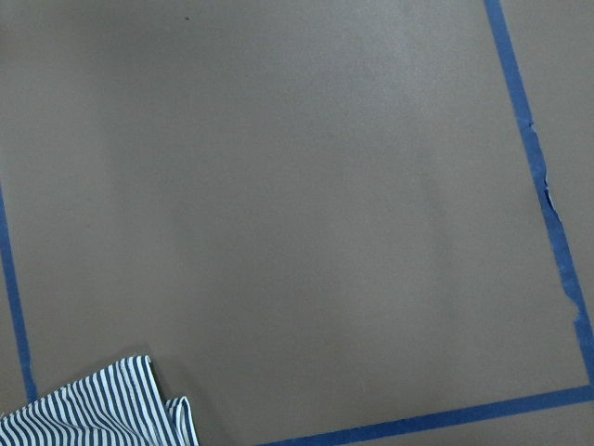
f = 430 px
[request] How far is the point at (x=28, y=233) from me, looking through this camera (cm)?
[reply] 33.6 cm.
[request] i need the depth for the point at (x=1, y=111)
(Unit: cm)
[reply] 34.7 cm.
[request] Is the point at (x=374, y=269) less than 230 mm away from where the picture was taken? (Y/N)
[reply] N.
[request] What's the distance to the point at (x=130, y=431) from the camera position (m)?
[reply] 0.309 m.
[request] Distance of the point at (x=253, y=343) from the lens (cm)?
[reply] 30.5 cm.
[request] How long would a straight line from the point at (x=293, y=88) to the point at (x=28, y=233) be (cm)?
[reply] 23.5 cm.
